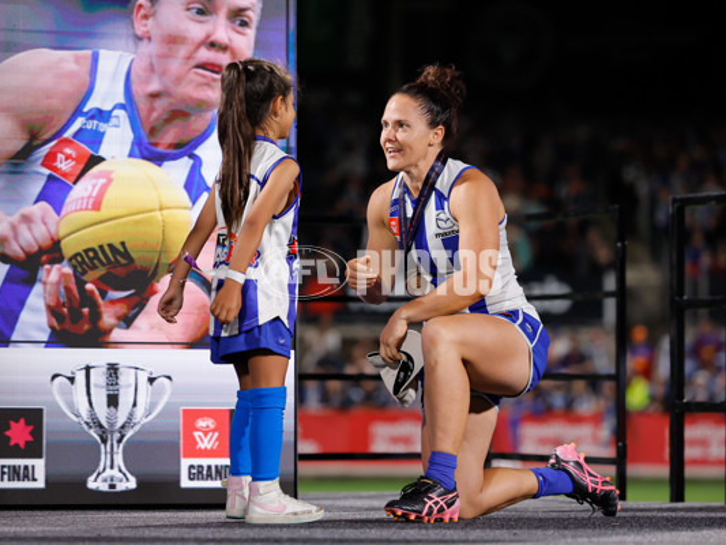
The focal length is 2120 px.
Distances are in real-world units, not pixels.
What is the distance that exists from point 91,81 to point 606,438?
1093cm

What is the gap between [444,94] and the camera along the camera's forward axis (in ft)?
24.2

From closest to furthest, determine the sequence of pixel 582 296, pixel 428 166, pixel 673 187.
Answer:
pixel 428 166 → pixel 582 296 → pixel 673 187

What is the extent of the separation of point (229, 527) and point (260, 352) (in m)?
0.57

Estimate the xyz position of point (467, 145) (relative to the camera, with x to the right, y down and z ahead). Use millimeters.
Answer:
(1610, -1955, 32551)

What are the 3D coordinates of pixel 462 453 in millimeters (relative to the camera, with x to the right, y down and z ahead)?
(329, 597, 7013)

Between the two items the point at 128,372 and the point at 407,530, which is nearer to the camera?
the point at 407,530

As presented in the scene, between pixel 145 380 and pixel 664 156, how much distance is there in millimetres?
23151

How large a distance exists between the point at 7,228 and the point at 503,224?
2291 mm

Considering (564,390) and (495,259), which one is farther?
(564,390)

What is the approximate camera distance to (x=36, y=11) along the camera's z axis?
28.7 feet

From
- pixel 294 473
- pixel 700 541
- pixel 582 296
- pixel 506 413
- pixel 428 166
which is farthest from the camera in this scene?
pixel 506 413

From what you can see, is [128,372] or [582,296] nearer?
[128,372]

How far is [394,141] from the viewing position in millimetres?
7269

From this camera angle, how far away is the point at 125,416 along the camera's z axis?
8.63 m

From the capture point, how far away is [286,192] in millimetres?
6842

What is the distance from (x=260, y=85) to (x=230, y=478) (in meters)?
1.30

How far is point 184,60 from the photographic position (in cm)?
887

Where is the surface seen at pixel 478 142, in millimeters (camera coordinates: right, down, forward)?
(1786, -2007, 32706)

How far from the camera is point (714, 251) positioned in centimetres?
2641

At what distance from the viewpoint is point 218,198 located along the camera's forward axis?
23.2 ft

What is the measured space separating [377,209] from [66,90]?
1756 millimetres

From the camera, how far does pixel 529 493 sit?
7063 millimetres
